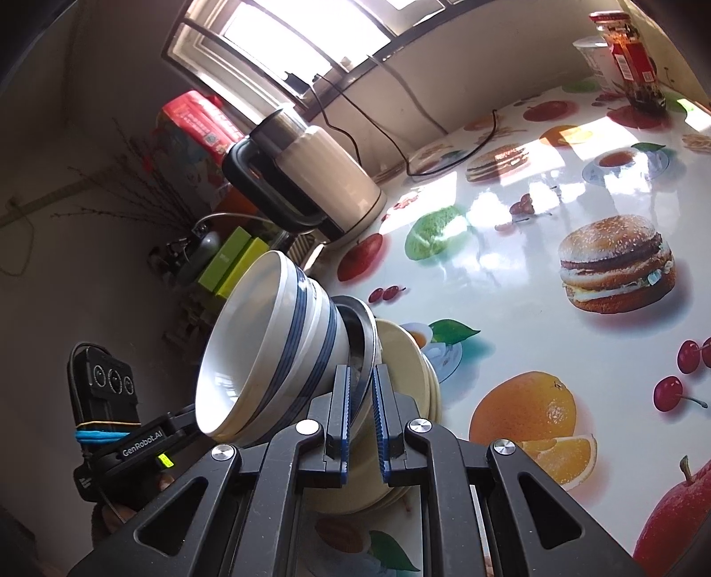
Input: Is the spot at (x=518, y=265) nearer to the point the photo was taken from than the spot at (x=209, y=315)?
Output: yes
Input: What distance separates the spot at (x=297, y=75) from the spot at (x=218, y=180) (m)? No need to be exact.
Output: 0.32
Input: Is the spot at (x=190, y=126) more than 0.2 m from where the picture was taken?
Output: yes
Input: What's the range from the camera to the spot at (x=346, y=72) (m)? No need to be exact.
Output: 0.43
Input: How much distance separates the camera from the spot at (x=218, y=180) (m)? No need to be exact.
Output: 0.56
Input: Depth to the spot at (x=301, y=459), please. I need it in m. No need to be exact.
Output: 0.07
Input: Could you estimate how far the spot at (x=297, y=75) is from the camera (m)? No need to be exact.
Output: 0.48
